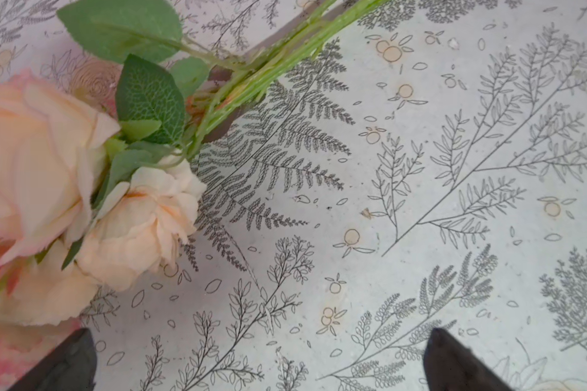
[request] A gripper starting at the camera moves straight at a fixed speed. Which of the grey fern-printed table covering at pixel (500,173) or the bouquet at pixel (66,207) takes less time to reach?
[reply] The bouquet
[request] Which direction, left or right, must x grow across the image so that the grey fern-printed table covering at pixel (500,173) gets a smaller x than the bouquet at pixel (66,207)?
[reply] Left
